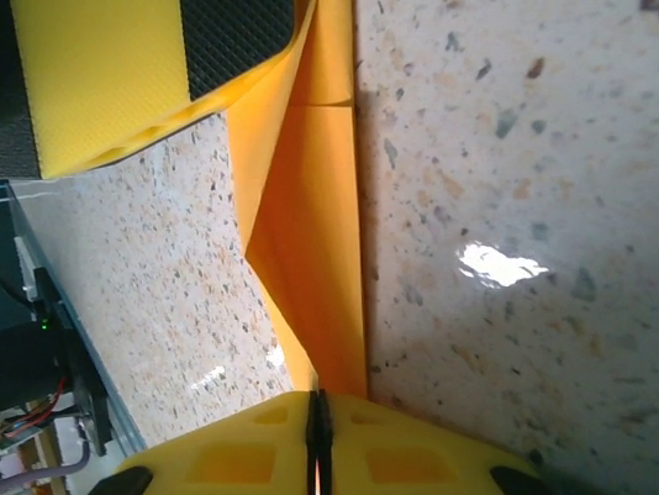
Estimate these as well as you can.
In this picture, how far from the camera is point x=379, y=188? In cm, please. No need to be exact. 8
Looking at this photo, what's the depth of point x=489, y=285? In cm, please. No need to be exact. 7
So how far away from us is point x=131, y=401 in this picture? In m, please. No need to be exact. 0.27
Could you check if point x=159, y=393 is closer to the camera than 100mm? nope
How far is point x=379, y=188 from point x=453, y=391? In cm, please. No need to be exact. 3
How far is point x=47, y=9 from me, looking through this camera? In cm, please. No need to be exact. 9
